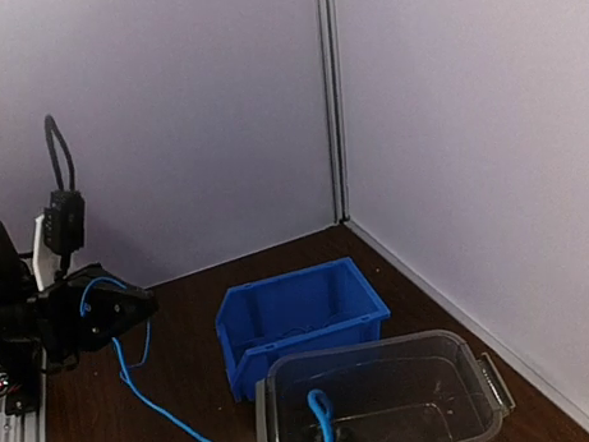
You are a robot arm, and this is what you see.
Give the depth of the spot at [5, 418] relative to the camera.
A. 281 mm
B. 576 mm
B
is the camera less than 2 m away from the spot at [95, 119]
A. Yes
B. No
A
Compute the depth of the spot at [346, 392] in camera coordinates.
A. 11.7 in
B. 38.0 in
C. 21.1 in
C
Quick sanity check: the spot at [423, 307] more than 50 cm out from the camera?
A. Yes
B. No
A
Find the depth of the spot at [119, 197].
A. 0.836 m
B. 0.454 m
A
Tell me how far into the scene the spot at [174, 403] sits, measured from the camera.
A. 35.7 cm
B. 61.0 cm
B
